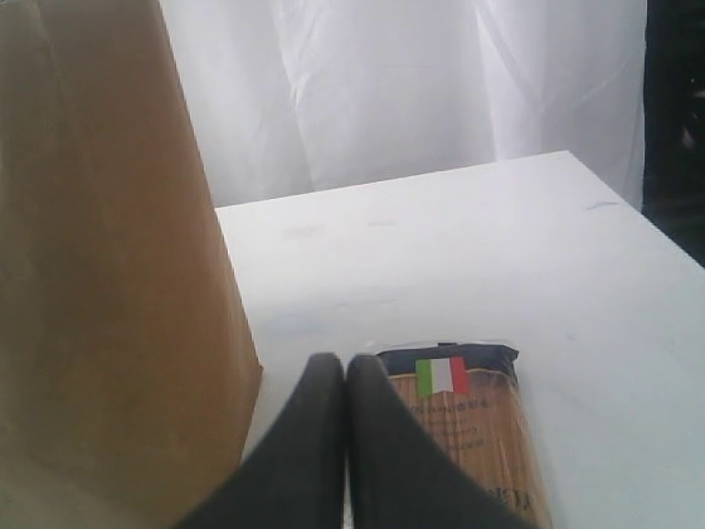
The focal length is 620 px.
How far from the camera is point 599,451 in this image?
339 millimetres

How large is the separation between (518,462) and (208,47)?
0.625 metres

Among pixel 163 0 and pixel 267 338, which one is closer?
pixel 267 338

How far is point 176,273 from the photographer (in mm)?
284

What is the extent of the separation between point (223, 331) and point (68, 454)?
9.1 centimetres

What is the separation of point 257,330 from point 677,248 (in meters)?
0.342

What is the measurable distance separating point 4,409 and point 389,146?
0.604 metres

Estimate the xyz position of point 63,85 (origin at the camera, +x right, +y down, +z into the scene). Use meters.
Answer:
(-0.104, -0.064, 0.219)

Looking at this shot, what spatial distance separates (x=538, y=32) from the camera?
716 millimetres

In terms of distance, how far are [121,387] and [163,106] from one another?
0.414ft

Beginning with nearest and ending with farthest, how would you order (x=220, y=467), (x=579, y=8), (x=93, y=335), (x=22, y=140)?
1. (x=22, y=140)
2. (x=93, y=335)
3. (x=220, y=467)
4. (x=579, y=8)

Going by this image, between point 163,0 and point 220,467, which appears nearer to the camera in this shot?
point 220,467

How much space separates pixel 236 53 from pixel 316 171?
0.182 m

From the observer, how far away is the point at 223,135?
0.815 m

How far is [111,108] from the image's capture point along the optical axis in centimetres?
24.1

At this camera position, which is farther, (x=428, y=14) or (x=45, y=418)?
(x=428, y=14)

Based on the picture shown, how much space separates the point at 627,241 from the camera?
52.7 centimetres

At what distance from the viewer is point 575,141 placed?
2.573 ft

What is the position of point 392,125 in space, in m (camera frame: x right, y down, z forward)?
(0.051, -0.177, 0.785)

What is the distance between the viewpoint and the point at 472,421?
346mm

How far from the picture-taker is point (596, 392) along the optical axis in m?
0.377

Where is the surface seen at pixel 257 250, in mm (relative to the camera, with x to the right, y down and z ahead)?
(-96, -15, 626)

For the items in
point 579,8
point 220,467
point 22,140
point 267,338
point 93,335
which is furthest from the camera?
point 579,8
